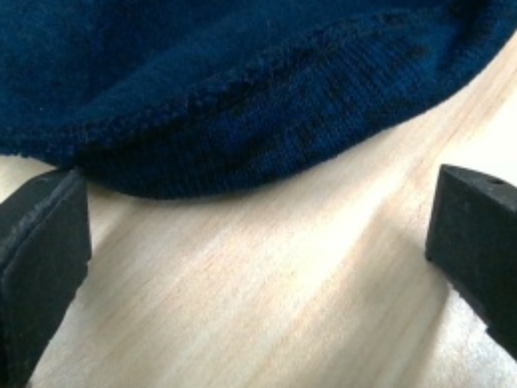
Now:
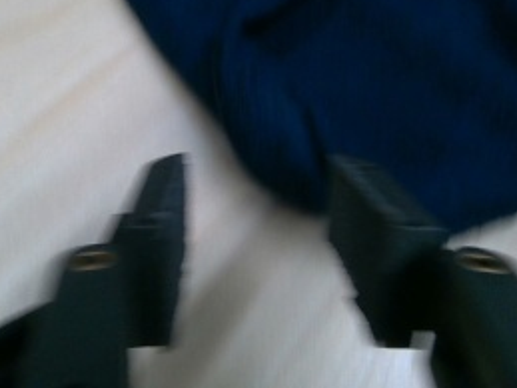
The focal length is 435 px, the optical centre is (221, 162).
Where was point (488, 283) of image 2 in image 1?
on the gripper
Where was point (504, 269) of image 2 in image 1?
on the gripper
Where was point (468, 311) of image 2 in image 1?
on the gripper
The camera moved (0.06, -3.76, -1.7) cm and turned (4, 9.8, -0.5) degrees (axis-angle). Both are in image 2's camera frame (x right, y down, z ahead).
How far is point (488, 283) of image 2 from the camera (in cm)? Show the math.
Same point in image 1: it moves with the camera, so can't triangulate
Depth ≈ 6.3 cm
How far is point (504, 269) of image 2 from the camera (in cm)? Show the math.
Same point in image 1: it moves with the camera, so can't triangulate
Depth ≈ 6.6 cm
